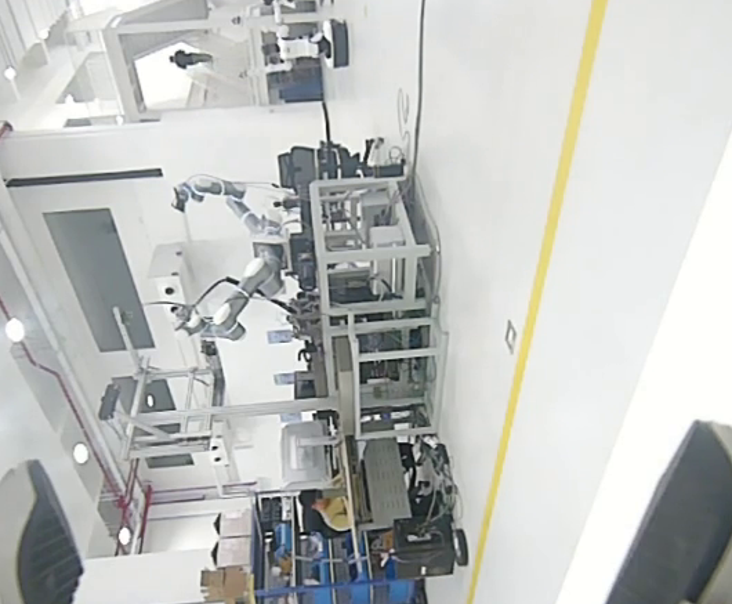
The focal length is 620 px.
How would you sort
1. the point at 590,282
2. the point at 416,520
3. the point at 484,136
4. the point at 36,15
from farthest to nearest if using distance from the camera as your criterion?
the point at 36,15 → the point at 416,520 → the point at 484,136 → the point at 590,282

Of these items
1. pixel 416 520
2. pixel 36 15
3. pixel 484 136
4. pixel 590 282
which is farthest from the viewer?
pixel 36 15

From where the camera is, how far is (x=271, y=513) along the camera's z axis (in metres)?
5.734

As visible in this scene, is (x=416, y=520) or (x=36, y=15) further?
(x=36, y=15)

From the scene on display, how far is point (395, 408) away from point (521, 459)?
67.01 inches

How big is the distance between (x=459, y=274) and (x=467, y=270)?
0.183 m

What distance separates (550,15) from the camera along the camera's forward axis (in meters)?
2.430

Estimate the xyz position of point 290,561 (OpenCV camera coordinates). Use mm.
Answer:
(-703, 2443, 5342)

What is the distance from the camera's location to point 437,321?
4.494m

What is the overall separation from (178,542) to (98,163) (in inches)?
161.58

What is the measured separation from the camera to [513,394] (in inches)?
114.77

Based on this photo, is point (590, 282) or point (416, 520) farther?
point (416, 520)

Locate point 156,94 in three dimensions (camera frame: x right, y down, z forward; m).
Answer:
(-2.143, -1.993, 6.699)

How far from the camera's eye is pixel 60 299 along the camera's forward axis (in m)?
6.541

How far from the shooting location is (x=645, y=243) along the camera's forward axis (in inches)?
71.01

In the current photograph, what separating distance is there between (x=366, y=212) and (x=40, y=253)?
394.6cm

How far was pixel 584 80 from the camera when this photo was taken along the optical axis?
2.208m

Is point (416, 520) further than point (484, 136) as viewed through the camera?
Yes

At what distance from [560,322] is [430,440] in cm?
227.5

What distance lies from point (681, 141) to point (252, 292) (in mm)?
2868

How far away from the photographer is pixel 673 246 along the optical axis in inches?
65.53

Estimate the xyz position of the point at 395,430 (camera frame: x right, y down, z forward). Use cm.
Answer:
(20.8, 97.5, 438.7)

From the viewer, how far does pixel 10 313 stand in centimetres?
602.5
